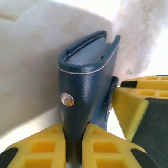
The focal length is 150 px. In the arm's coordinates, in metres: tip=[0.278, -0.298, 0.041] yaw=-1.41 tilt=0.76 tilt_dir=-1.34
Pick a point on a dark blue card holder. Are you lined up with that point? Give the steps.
Dark blue card holder: at (85, 88)
Where the gripper would land, going straight down: (50, 114)
Error right in the image: about -0.006 m (as if seen from straight overhead; perspective puts the point's pixel right of the landing spot)
Error up in the image: about 0.038 m
Image right, in the arm's axes = (cos(yaw), sin(yaw)) = (cos(-1.41), sin(-1.41)) = (0.160, -0.987)
Image up, in the arm's axes = (-sin(yaw), cos(yaw)) = (0.987, 0.160)
Move = error right * image right + error up * image up = -0.006 * (0.160, -0.987) + 0.038 * (0.987, 0.160) = (0.037, 0.012) m
Target = tip + move = (0.278, -0.298) + (0.037, 0.012) = (0.315, -0.286) m
Length of the move = sqrt(0.037^2 + 0.012^2) = 0.039 m
Lined up (within 0.02 m)? 0.039 >= 0.02, so no
